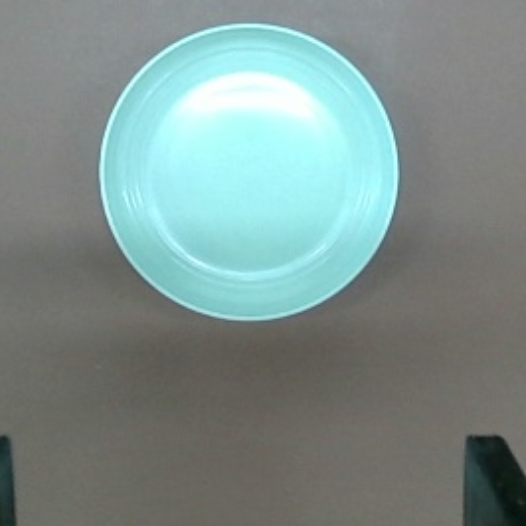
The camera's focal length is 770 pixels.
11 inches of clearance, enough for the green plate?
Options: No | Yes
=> Yes
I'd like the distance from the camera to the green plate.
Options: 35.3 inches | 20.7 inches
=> 20.7 inches
